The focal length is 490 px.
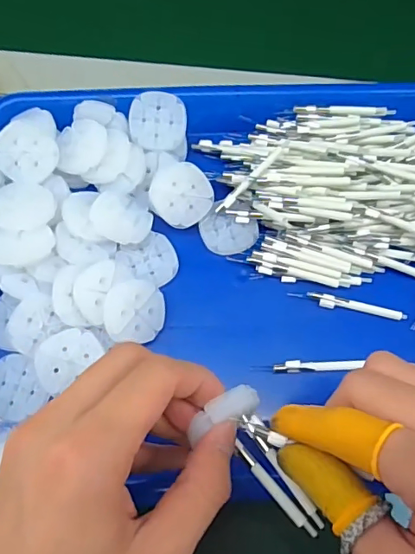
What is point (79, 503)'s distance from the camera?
15.8 cm

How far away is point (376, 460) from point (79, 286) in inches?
6.76

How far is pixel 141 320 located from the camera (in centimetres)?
27.3

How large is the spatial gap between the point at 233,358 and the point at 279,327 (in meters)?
0.03

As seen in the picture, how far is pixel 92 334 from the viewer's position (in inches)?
10.78

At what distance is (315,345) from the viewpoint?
0.29 meters

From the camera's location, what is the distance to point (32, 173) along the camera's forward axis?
295mm

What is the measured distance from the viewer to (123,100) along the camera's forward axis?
313 mm

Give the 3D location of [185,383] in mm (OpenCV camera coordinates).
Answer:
(-9, 42, 193)

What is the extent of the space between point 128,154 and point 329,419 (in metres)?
0.20

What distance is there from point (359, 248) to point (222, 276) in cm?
8.4

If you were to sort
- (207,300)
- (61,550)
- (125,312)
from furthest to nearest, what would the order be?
(207,300)
(125,312)
(61,550)

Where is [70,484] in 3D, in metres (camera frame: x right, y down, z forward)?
(-0.043, 0.066, 0.156)

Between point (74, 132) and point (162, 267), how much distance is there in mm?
98

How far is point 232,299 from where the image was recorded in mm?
295

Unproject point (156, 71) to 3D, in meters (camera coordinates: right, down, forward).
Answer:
(-0.040, -0.159, 0.388)

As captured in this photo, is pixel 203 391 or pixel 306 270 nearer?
pixel 203 391

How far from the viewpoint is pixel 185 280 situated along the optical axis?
0.969 feet

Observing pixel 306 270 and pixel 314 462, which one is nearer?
pixel 314 462

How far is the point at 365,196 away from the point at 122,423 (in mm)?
198

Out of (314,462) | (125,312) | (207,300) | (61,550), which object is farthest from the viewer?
(207,300)

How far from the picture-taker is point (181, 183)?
0.965 ft

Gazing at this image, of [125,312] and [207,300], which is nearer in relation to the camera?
[125,312]
